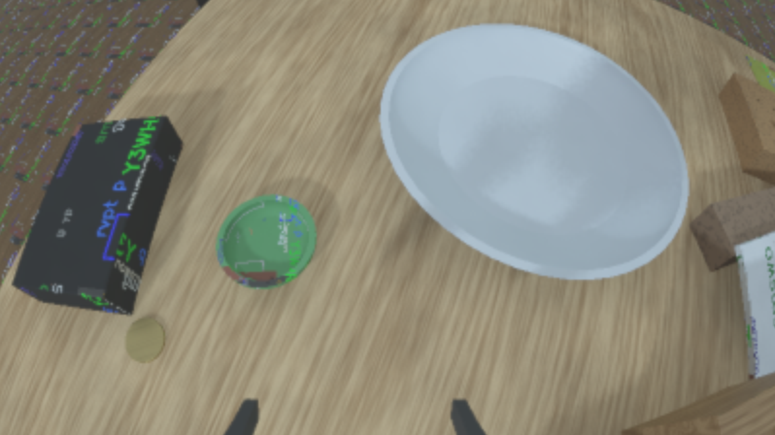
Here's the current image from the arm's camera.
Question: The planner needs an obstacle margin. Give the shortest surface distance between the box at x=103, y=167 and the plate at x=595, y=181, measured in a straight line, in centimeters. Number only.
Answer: 12.2

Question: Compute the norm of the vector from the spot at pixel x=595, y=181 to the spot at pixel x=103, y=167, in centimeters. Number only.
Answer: 27.5

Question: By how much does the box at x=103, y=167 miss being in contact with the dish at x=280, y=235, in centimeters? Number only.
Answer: 4.5

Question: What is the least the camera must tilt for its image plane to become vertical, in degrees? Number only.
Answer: 60

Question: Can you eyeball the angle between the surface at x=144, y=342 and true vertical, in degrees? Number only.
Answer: 90

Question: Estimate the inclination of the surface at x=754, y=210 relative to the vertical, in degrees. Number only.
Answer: 90

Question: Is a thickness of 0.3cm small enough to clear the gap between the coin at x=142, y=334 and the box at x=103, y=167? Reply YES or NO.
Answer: YES.

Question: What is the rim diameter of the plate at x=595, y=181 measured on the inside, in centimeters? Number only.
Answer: 17.2

